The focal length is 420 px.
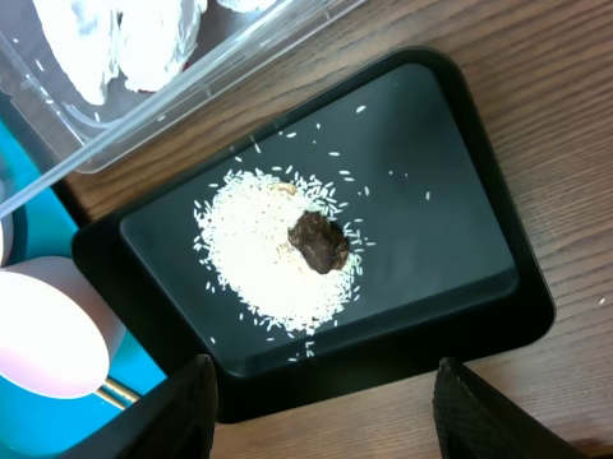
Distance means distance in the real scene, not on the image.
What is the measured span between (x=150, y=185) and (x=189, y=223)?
3.8cm

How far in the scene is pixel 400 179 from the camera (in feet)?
0.836

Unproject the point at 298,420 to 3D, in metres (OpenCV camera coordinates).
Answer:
(-0.007, 0.172, 0.374)

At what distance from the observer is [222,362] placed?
0.357 metres

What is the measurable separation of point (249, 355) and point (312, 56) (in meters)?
0.237

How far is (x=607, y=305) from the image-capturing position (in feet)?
0.866

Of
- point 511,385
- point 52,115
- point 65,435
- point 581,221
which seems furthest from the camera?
point 65,435

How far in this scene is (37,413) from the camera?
444 mm

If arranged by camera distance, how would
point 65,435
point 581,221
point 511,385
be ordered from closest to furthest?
point 581,221, point 511,385, point 65,435

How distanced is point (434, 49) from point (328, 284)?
0.550ft

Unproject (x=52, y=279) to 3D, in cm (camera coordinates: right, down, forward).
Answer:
(-17.7, 3.5, 29.5)

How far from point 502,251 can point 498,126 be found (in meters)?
0.081

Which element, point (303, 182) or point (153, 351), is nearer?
point (303, 182)

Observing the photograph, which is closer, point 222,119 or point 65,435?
point 222,119

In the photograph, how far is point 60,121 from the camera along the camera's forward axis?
281mm

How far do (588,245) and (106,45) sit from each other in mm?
314

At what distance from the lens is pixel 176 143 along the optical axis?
278 mm

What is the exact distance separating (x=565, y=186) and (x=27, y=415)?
1.787 feet

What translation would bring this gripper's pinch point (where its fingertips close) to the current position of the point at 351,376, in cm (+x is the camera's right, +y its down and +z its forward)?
(3.0, 7.3, 20.7)

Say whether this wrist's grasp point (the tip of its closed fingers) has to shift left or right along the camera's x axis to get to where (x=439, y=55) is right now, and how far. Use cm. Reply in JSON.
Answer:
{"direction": "right", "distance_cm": 6.9}

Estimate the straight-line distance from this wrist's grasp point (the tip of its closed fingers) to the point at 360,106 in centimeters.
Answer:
18.3

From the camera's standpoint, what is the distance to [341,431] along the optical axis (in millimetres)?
369

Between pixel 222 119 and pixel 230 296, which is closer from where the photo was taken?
pixel 222 119

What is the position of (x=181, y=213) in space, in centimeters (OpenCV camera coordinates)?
(-8.8, -1.1, 29.9)

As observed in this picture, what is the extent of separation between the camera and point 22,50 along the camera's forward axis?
0.264 metres

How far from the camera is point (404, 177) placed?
254 mm

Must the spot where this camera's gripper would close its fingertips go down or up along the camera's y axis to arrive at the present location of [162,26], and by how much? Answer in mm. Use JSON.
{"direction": "up", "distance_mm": 128}
